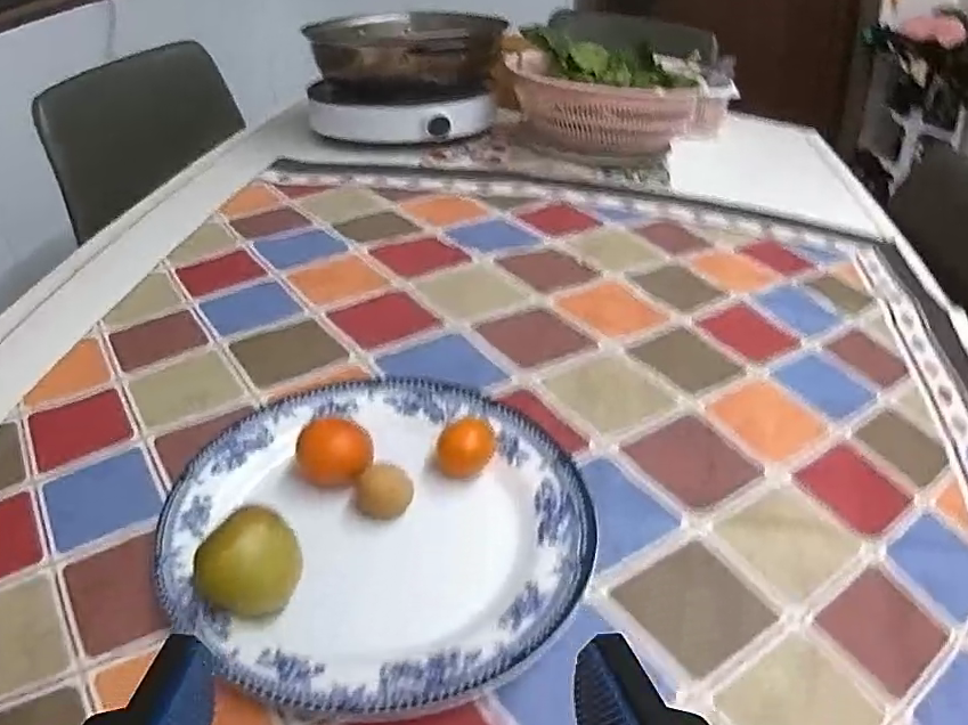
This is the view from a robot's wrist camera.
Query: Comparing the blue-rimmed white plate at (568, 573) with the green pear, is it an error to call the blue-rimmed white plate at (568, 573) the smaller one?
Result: yes
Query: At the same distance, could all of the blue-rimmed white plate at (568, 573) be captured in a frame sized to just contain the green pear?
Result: no
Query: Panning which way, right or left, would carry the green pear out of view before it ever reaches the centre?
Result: right
